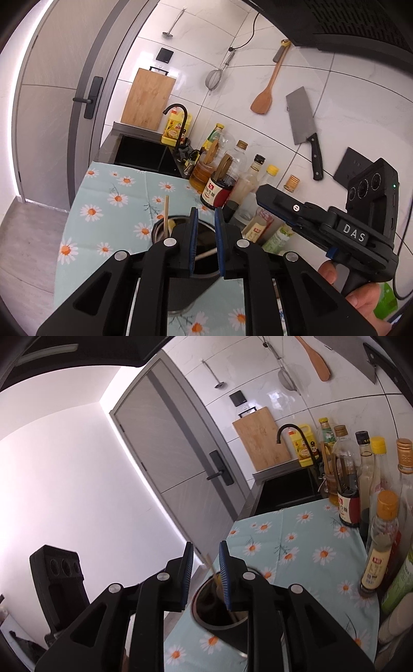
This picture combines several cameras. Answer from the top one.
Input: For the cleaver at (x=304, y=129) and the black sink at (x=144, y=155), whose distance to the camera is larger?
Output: the black sink
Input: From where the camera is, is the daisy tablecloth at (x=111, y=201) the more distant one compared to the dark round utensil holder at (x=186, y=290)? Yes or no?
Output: yes
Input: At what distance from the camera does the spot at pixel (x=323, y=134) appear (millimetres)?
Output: 335 mm
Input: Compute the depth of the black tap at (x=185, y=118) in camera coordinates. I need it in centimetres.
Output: 88.7 cm
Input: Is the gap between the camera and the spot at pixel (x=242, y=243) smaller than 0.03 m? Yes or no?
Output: no
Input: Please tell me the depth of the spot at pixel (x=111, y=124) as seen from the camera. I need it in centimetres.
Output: 86.8 cm
